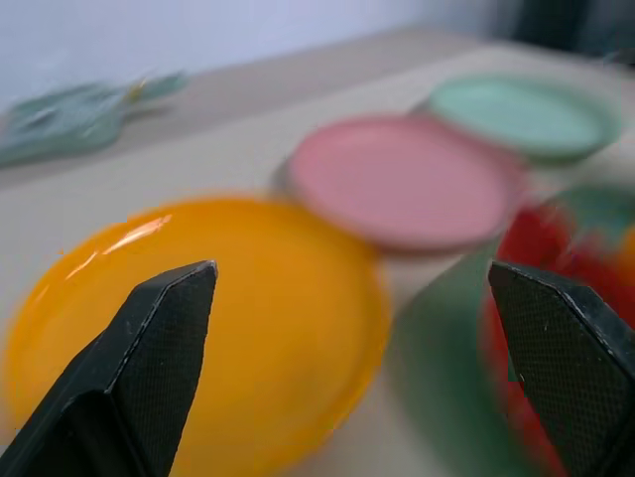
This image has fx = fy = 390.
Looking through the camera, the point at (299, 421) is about 18 centimeters away.
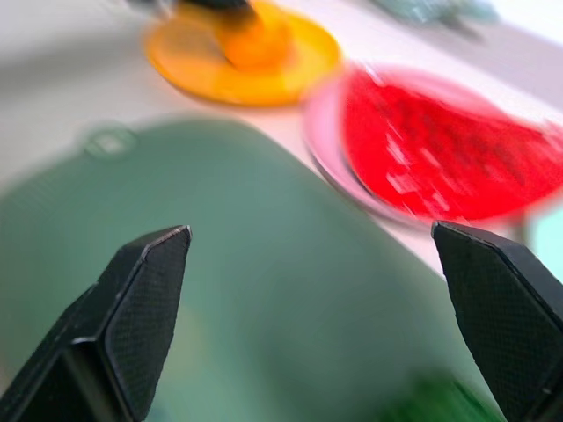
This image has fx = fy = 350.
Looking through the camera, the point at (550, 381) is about 6 centimeters away.
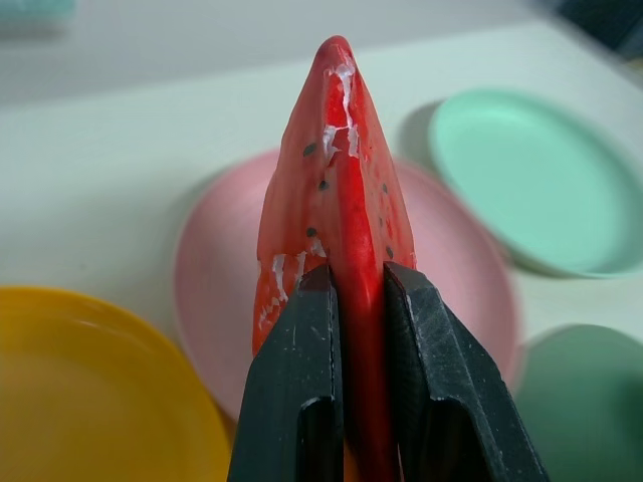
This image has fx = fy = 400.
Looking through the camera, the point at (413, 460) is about 6 centimeters away.
